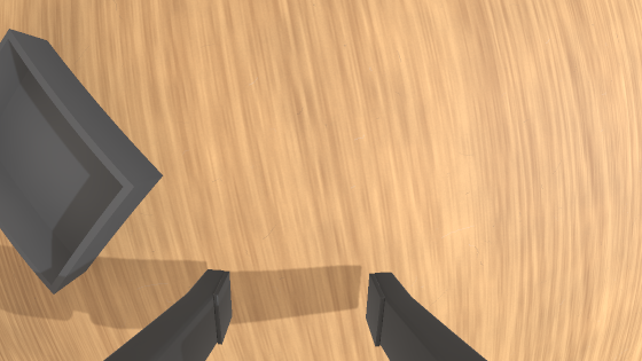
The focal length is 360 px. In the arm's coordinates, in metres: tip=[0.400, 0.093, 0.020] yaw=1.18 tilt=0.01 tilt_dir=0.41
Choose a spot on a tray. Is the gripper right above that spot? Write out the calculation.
Tray: at (47, 159)
Going straight down, the gripper lands at: (299, 285)
Gap right in the image: about -0.132 m
Gap up in the image: about 0.058 m
Image right, in the arm's axes = (cos(yaw), sin(yaw)) = (cos(1.18), sin(1.18)) = (0.381, 0.925)
Image up, in the arm's axes = (-sin(yaw), cos(yaw)) = (-0.925, 0.381)
Move = gap right * image right + gap up * image up = -0.132 * (0.381, 0.925) + 0.058 * (-0.925, 0.381) = (-0.104, -0.100) m
New position = tip + move = (0.400, 0.093) + (-0.104, -0.100) = (0.296, -0.007) m
Length of the move = sqrt((-0.104)^2 + (-0.100)^2) = 0.144 m
Lined up (within 0.02 m)? 0.144 >= 0.02, so no
